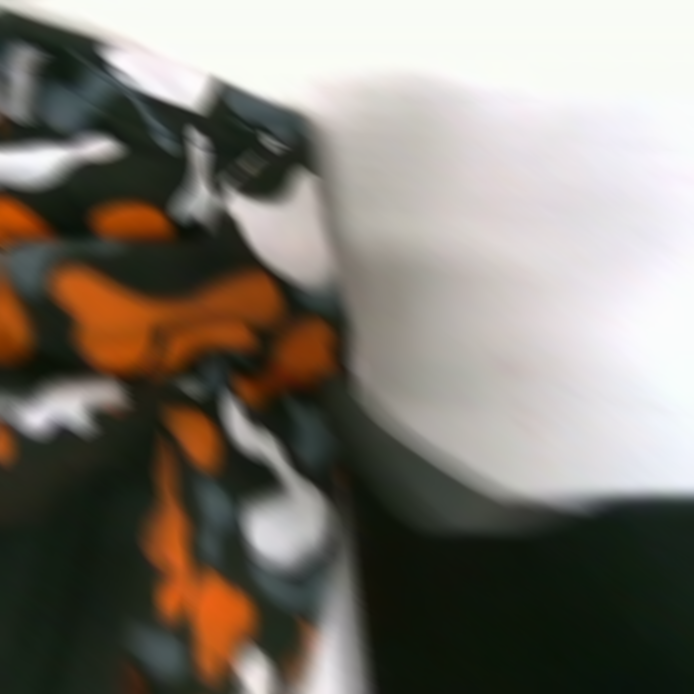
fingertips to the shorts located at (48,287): 3.0 inches
